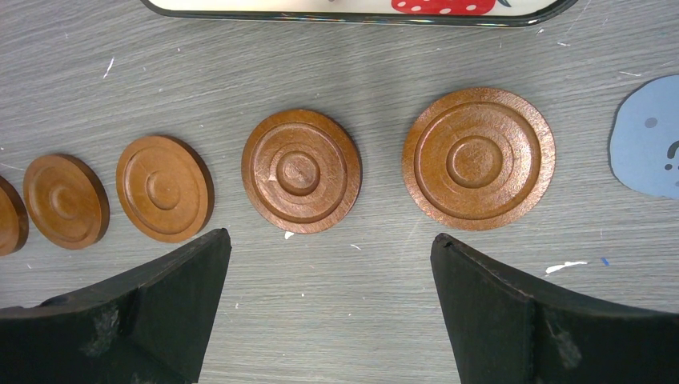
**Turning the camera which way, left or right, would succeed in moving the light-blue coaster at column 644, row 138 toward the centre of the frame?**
right

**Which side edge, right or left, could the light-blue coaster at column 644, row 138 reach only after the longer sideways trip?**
left

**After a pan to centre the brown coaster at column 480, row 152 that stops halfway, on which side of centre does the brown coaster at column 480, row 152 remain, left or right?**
right

